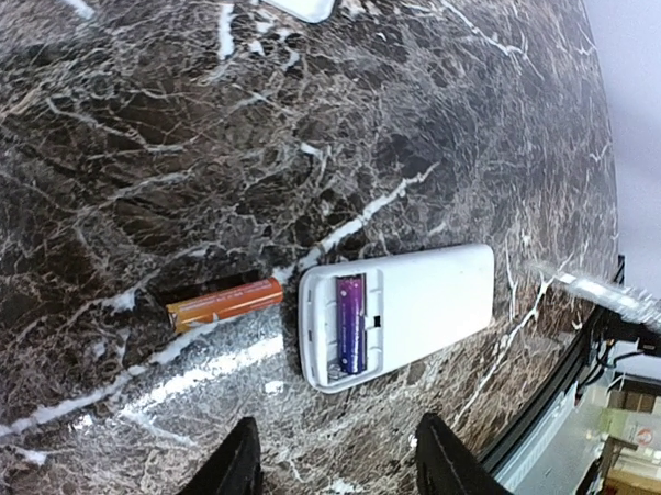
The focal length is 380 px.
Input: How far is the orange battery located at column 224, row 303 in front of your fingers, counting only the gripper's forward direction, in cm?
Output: About 4.2 cm
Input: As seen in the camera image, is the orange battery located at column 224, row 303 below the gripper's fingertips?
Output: No
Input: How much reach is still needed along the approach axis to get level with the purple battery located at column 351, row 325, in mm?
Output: About 60 mm
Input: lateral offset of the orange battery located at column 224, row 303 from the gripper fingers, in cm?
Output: Left 4.0 cm
